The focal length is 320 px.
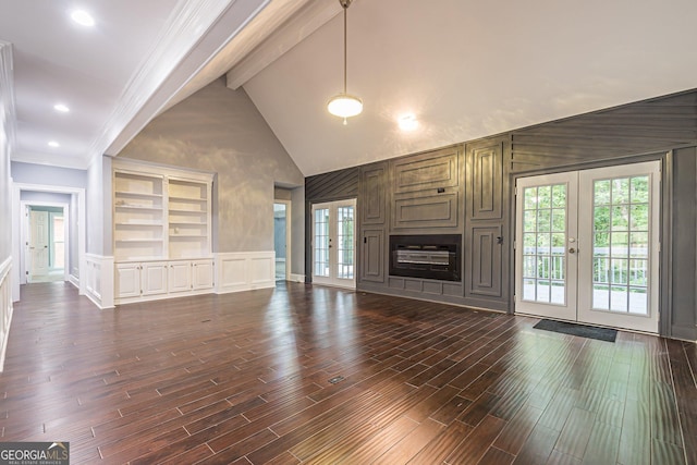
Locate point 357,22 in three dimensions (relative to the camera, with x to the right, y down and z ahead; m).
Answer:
(0.12, -2.82, 4.28)

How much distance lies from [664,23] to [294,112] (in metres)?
5.44

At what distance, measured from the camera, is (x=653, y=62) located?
137 inches

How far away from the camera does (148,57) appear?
2908mm

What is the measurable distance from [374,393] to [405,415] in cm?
35

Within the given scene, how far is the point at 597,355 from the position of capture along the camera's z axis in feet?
10.5

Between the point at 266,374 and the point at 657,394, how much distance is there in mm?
3034

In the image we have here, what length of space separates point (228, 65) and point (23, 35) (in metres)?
3.23

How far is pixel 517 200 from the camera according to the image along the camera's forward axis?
4.98m

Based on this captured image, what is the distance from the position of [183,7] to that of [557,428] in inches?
146

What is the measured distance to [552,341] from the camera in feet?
12.0

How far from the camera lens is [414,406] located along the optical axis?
7.22ft

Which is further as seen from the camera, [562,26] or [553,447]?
[562,26]

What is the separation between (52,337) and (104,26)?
3.44 m

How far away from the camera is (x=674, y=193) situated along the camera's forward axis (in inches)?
148

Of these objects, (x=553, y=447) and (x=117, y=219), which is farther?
(x=117, y=219)

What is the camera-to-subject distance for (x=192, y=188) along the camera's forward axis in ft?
22.4

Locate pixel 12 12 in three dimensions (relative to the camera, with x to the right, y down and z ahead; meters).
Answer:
(-2.42, -1.58, 2.30)

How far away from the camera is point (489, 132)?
5129 millimetres

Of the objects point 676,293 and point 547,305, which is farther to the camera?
point 547,305

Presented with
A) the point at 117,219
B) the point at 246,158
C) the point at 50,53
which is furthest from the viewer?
the point at 246,158

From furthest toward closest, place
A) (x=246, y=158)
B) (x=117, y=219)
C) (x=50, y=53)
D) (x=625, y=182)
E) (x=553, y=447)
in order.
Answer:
1. (x=246, y=158)
2. (x=117, y=219)
3. (x=625, y=182)
4. (x=50, y=53)
5. (x=553, y=447)

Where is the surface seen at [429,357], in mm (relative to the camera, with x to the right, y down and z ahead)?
(790, 1219, 3109)
